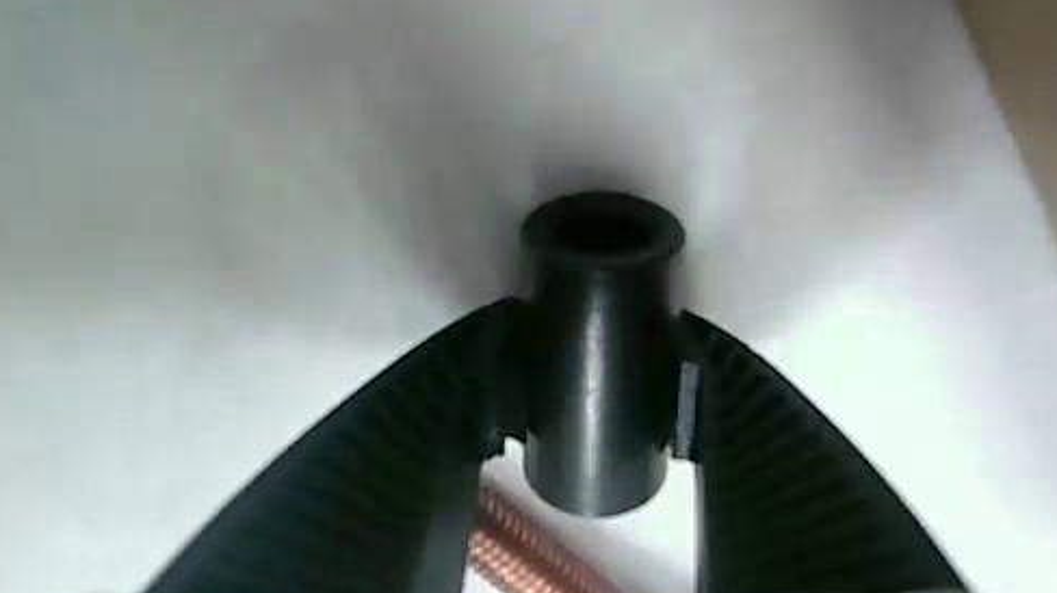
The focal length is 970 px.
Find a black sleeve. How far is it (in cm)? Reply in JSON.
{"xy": [601, 310], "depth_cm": 9.9}
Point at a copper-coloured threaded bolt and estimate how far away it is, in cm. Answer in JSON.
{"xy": [557, 589], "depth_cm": 12.1}
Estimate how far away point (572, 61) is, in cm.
9.8
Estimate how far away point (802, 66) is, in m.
0.097
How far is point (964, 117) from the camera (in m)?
0.099
